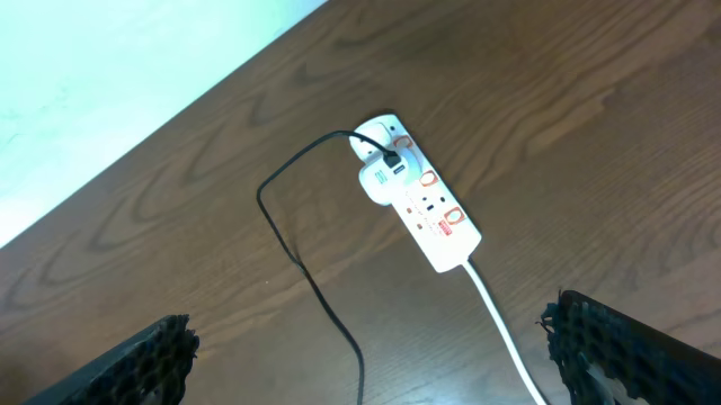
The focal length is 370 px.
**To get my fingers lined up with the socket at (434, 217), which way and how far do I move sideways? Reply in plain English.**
The left/right displacement of the socket at (434, 217) relative to the tool tip is 8.7 cm to the right.

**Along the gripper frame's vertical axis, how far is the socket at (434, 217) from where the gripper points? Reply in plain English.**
In the gripper's own frame, the vertical correction needed to align with the socket at (434, 217) is 12.2 cm down.

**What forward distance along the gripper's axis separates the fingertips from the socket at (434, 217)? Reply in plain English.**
Along the tool axis, the socket at (434, 217) sits beyond the tool tip by 30.5 cm.

